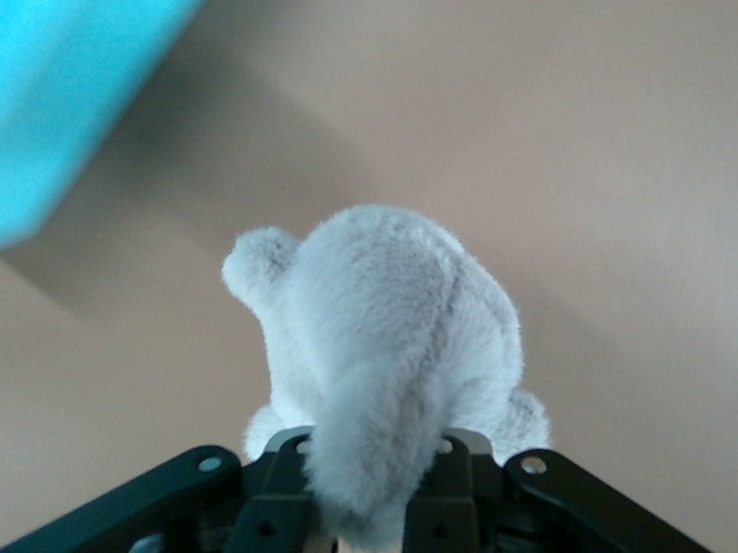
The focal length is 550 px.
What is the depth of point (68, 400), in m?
0.365
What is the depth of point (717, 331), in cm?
33.1
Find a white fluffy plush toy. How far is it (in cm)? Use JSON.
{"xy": [393, 334], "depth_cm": 15.3}
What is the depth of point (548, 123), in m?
0.311
